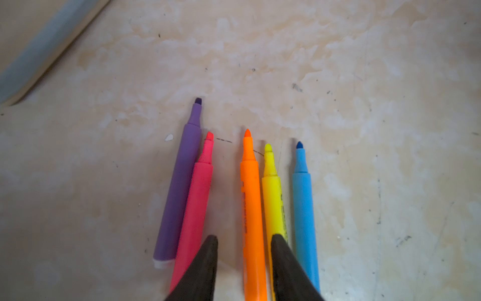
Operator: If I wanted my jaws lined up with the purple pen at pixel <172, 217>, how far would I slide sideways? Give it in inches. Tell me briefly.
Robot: Just about 2.0 inches left.
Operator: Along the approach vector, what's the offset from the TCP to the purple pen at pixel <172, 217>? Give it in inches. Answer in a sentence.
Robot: That'd be 0.9 inches.
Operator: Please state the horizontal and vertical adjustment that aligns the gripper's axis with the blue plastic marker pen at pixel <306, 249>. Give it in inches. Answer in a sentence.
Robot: Shift 1.8 inches right and 1.1 inches down.
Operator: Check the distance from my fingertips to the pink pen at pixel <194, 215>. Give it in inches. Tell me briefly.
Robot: 1.7 inches.
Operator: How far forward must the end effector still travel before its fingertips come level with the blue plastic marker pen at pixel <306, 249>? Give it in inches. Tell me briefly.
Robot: Approx. 0.6 inches.
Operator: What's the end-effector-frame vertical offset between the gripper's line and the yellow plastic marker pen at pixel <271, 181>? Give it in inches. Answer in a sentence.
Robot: Move 0.3 inches up.
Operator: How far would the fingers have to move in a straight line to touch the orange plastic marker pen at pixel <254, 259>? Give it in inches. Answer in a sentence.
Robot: It measures 1.2 inches.
